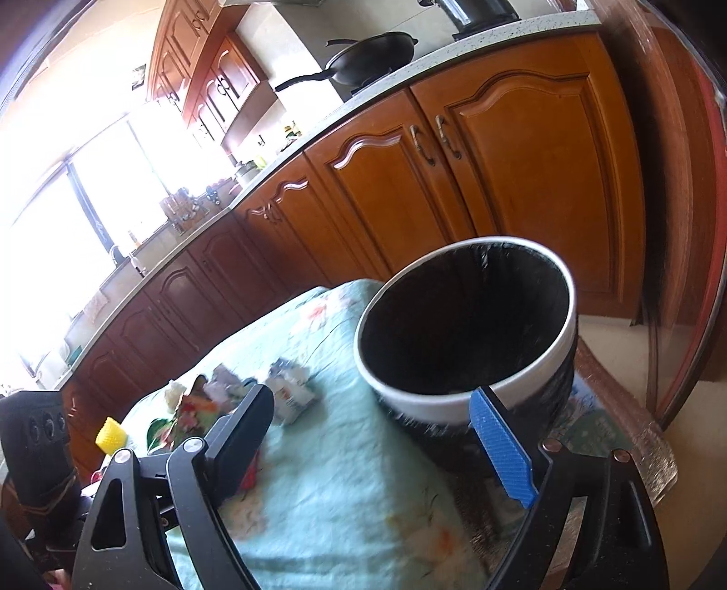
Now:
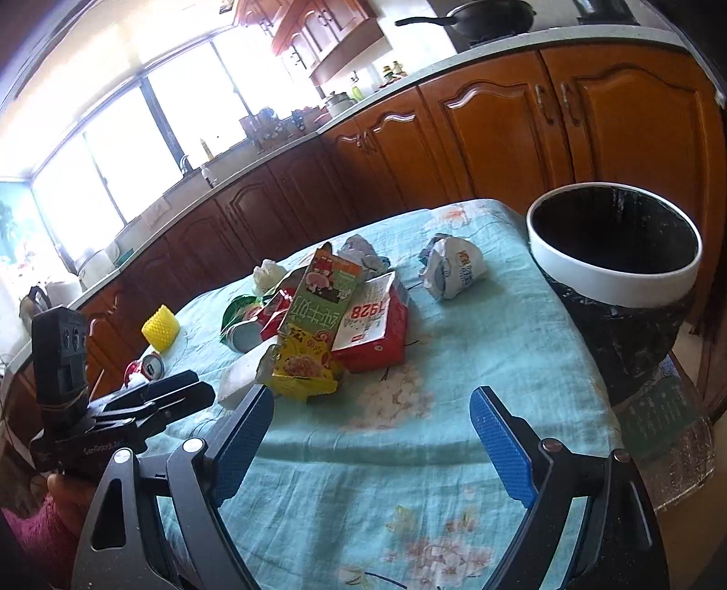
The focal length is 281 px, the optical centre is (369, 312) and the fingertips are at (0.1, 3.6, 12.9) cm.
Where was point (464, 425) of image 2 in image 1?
[282, 544]
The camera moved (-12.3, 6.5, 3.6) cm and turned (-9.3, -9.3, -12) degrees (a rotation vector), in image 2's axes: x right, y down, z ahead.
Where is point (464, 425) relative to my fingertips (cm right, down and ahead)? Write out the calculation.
Match in image 1: (282, 544)
Lens distortion: too large to triangulate
Depth by eye ≈ 14.6 cm
Right of the camera ≈ 5.4 cm
Down from the camera ≈ 6.5 cm
Offset = (right, down, depth) - fingertips = (5.4, 6.5, 14.6) - (0.1, 3.6, 12.9) = (5.3, 2.9, 1.7) cm
Would closing now pinch that exact spot? no
